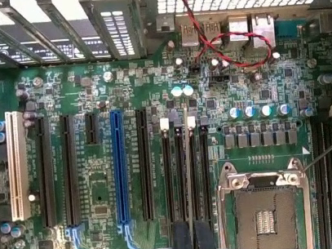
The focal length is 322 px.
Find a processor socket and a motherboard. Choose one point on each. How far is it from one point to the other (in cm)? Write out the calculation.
Processor socket: pixel (264, 221), depth: about 26.5 cm
Motherboard: pixel (96, 187), depth: about 26.7 cm
Offset in the image plane: about 14.2 cm
Depth offset = 26.7 - 26.5 = 0.2 cm
Total distance = sqrt(offset in the image plane^2 + depth offset^2) = sqrt(14.2^2 + 0.2^2) = 14.2 cm
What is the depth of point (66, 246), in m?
0.265
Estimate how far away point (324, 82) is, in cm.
26.4
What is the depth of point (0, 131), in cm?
25.8
